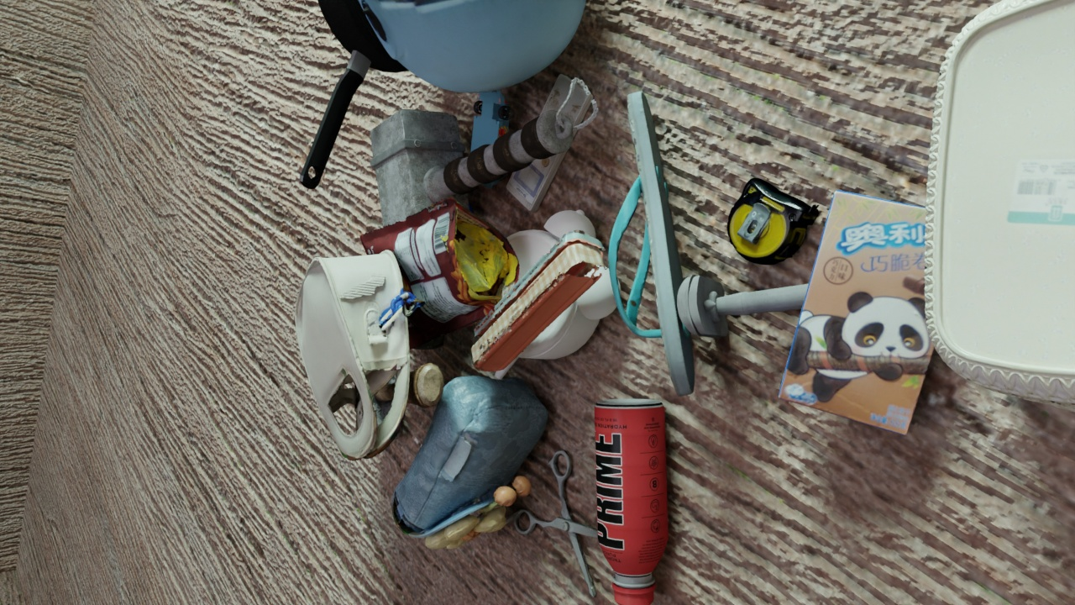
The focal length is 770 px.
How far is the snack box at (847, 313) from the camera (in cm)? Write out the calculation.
Edges: (902, 203), (843, 416)
Real size: about 15.2 cm
Size in pixels = sqrt((902 - 843)^2 + (416 - 203)^2) = 221 px
Depth = focal length * real size / size in pixels = 770 * 15.2 / 221 = 53.0 cm
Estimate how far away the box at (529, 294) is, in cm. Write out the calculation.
Edges: (472, 364), (598, 240)
Real size: about 15.3 cm
Size in pixels = sqrt((598 - 472)^2 + (364 - 240)^2) = 177 px
Depth = focal length * real size / size in pixels = 770 * 15.3 / 177 = 66.6 cm
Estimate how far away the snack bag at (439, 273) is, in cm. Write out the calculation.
Edges: (360, 237), (516, 279)
Real size: about 16.2 cm
Size in pixels = sqrt((516 - 360)^2 + (279 - 237)^2) = 162 px
Depth = focal length * real size / size in pixels = 770 * 16.2 / 162 = 77.0 cm
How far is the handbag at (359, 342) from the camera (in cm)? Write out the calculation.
Edges: (342, 257), (362, 458)
Real size: about 20.8 cm
Size in pixels = sqrt((362 - 342)^2 + (458 - 257)^2) = 202 px
Depth = focal length * real size / size in pixels = 770 * 20.8 / 202 = 79.3 cm
